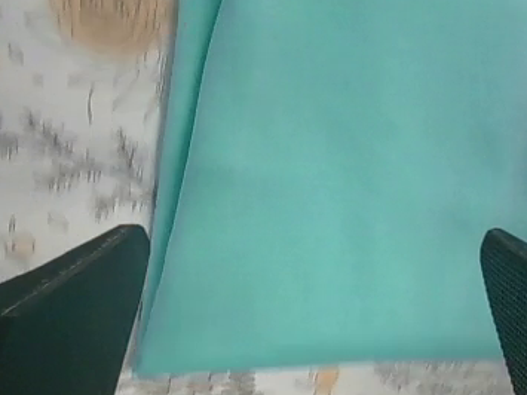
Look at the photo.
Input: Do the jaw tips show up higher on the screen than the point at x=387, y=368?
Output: yes
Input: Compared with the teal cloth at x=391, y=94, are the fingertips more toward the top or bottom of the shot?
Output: bottom
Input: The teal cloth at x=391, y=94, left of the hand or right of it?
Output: right
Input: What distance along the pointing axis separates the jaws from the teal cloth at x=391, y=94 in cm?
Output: 10.0
